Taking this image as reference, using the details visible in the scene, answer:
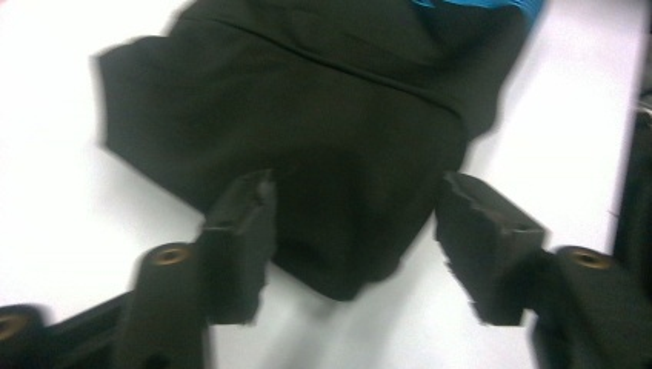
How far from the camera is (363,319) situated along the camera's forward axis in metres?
0.169

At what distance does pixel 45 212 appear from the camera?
0.635 feet

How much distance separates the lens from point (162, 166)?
0.586 feet

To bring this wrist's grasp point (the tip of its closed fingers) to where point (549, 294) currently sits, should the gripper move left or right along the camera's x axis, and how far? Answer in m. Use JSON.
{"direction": "right", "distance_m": 0.035}

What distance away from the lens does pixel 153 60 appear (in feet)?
0.680

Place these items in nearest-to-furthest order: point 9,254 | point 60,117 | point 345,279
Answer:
point 345,279 → point 9,254 → point 60,117

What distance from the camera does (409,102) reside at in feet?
0.629

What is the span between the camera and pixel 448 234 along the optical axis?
3.59 inches

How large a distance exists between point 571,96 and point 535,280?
240 mm

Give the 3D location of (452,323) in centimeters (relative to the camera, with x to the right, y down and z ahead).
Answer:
(6.4, 7.0, 16.8)

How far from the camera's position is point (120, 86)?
0.199 m

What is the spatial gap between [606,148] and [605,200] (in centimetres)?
4.3

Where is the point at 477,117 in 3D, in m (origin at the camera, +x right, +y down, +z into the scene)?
(0.092, -0.041, 0.202)

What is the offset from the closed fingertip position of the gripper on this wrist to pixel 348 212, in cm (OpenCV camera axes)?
(0.1, 0.6, 4.7)

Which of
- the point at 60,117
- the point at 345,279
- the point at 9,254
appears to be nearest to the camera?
the point at 345,279

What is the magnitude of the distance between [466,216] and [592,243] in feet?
0.535

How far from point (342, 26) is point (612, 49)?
9.05 inches

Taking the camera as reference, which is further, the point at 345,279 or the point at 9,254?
the point at 9,254

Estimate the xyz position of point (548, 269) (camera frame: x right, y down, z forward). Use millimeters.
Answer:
(45, 17, 67)

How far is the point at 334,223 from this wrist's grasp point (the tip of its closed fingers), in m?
0.047

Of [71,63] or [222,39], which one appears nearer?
[222,39]

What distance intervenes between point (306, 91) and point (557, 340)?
169mm

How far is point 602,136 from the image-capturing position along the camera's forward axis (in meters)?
0.229

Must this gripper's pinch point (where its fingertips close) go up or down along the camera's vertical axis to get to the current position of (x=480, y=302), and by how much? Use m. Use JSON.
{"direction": "down", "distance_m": 0.019}

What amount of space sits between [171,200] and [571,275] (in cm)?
19.5

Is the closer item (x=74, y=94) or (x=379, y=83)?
(x=379, y=83)

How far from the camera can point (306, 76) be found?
0.203 metres
